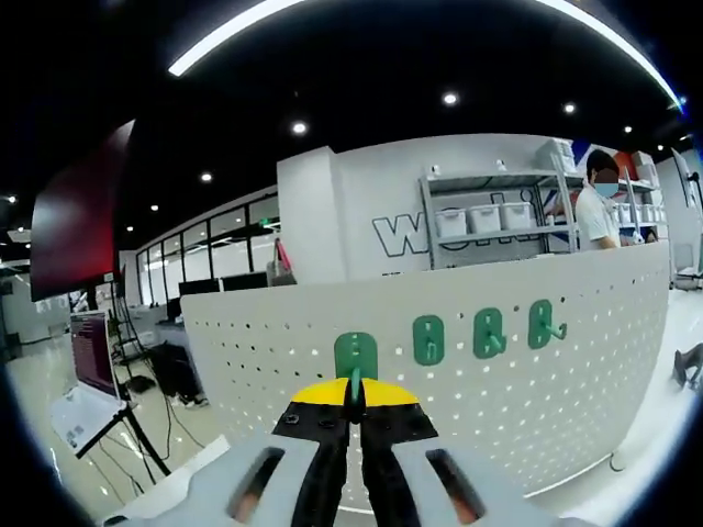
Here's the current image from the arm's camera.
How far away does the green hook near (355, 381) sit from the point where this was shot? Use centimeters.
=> It's 11.2 cm away.
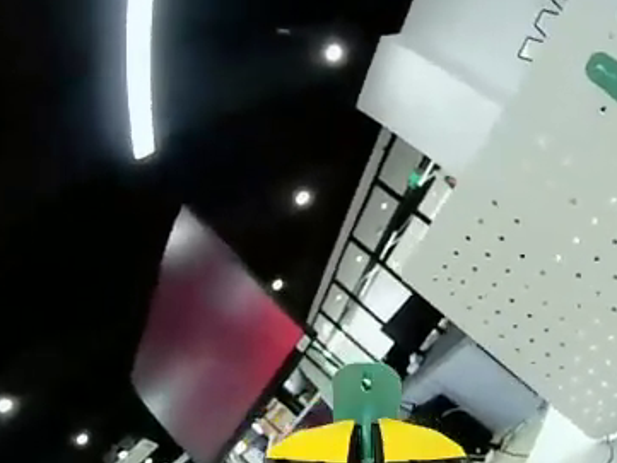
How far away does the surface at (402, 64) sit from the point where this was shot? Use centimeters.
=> It's 250.4 cm away.
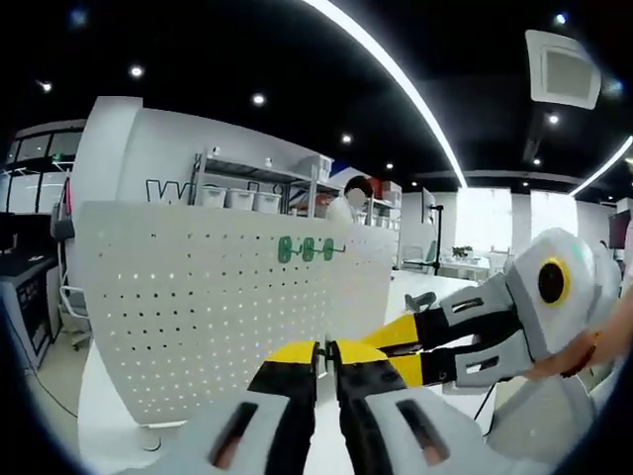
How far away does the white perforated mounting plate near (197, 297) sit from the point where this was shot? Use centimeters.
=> It's 24.1 cm away.
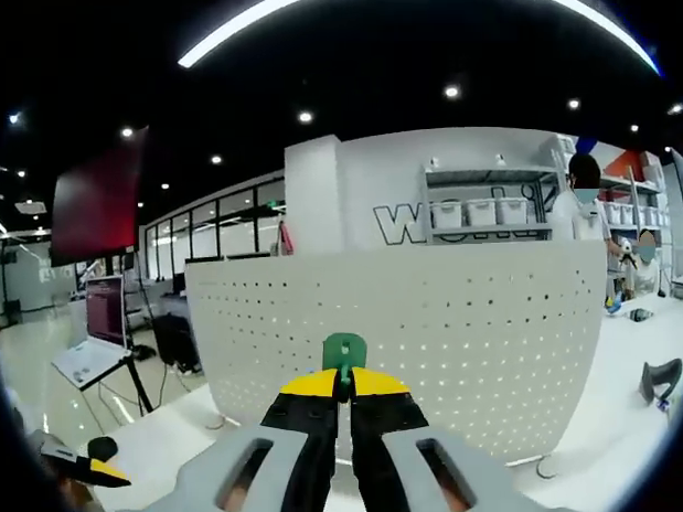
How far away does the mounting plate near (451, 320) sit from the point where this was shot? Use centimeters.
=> It's 23.3 cm away.
